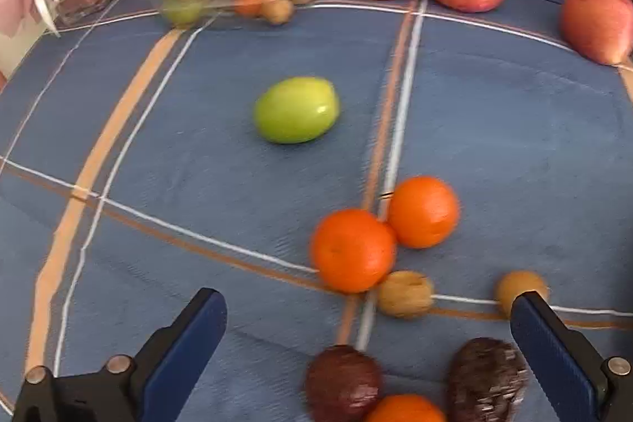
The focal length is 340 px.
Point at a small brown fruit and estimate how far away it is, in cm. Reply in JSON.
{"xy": [404, 292], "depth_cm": 14.9}
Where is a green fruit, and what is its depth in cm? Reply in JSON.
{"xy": [296, 109], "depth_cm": 19.0}
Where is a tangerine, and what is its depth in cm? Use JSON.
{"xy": [422, 212], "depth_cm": 15.9}
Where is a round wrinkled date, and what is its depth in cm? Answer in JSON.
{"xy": [487, 370], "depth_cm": 12.6}
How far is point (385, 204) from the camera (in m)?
0.191
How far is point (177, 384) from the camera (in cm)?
6.7
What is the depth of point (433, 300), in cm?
16.7
